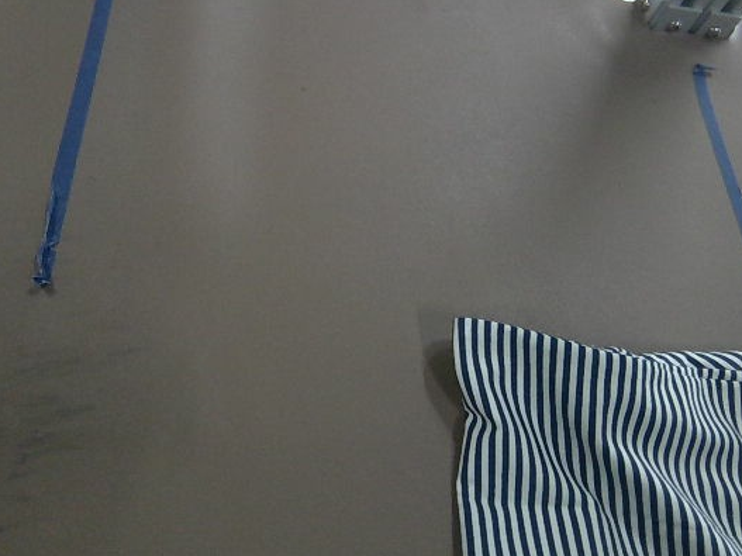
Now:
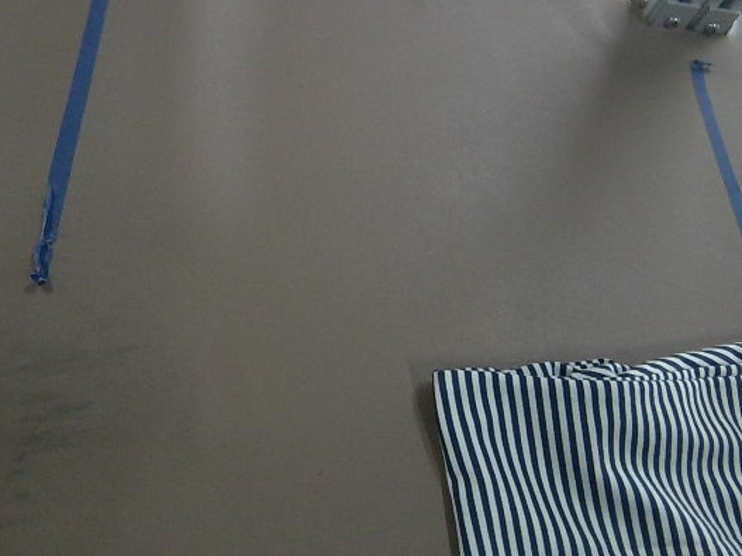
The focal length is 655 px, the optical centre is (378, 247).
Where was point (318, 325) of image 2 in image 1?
[320, 329]
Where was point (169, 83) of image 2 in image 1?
[172, 86]
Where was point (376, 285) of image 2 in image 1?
[378, 288]
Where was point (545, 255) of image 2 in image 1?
[547, 259]
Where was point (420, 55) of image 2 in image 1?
[422, 59]
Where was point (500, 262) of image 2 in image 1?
[502, 266]
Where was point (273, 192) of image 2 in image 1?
[276, 195]
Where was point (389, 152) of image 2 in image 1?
[391, 156]
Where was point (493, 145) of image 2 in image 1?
[495, 149]
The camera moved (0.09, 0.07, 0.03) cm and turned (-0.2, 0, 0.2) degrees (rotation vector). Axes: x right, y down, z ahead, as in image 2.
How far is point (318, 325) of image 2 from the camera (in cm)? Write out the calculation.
In image 1: (320, 329)
Lens distortion: small
With the camera's turn undone = (320, 329) rotated by (0.2, 0, -0.2) degrees = (320, 327)
Parallax in x = 320 - 318 = 2 px, too small to triangulate
Depth: about 32.5 cm
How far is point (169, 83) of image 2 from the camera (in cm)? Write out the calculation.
In image 1: (172, 86)
Lens distortion: small
With the camera's turn undone = (172, 86) rotated by (0.2, 0, -0.2) degrees = (171, 84)
Parallax in x = 171 - 169 = 2 px, too small to triangulate
Depth: about 37.5 cm
